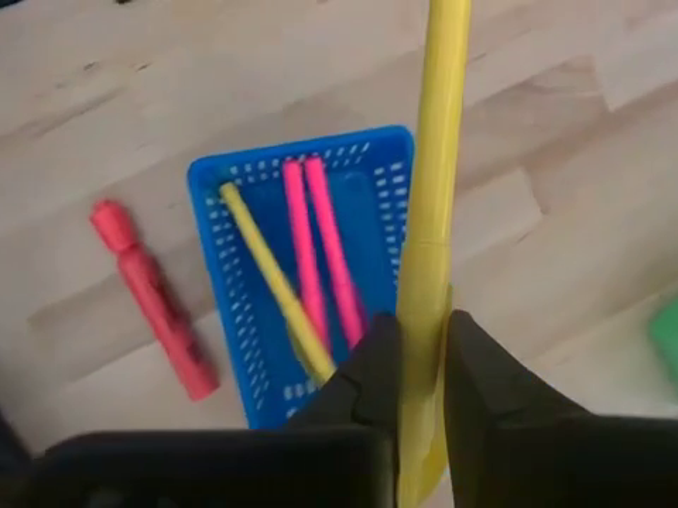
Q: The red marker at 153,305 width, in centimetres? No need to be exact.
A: The breadth of the red marker at 153,305 is about 2 centimetres.
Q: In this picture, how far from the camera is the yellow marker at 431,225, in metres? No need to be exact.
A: The yellow marker at 431,225 is at a depth of 0.10 metres.
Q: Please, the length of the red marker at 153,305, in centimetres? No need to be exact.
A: Measured along its longest side, the red marker at 153,305 is about 12 centimetres.
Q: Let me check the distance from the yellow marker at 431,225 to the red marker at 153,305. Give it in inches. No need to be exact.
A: The Euclidean distance from the yellow marker at 431,225 to the red marker at 153,305 measures 8 inches.
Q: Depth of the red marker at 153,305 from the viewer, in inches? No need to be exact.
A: The camera is separated from the red marker at 153,305 by 10 inches.
